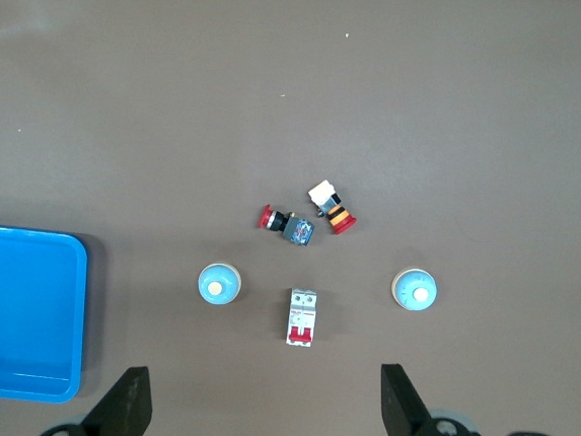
Straight-line distance, the surface at 202,258 to the surface at 57,6 in cm? Digits only. 43.1
Please tell me the depth of the surface at 173,364 as seen from the camera. Answer in cm. Digits only. 61.5
Tell me the distance from the viewpoint to the surface at 202,258. Answer in cm. Digits only. 60.5
How much is the distance from the surface at 173,364 to the surface at 549,380 in cm? Digits only. 59.4
How far is the surface at 402,194 from me, looking through this camera in cm? Digits only. 59.3
